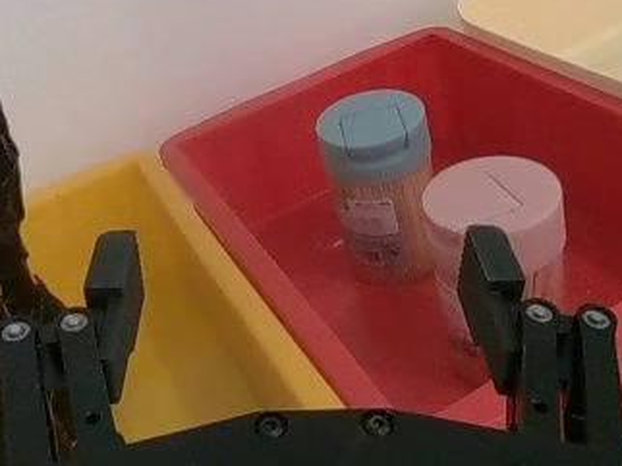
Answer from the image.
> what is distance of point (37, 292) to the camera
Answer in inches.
12.3 in
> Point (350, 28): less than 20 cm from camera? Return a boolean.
false
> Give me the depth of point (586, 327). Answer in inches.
5.8 in
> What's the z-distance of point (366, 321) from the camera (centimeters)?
35.6 cm
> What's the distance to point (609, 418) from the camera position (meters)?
0.135 m
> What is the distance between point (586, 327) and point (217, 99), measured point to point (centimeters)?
35.6 cm
